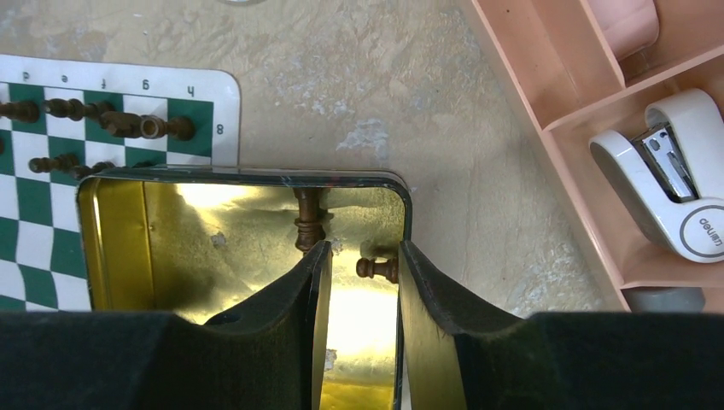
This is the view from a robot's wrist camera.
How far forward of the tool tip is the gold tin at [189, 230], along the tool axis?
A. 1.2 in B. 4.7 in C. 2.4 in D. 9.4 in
C.
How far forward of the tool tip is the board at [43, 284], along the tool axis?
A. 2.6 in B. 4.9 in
A.
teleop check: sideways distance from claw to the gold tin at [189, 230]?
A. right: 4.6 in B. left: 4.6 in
B.
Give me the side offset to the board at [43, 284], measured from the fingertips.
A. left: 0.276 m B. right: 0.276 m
A.
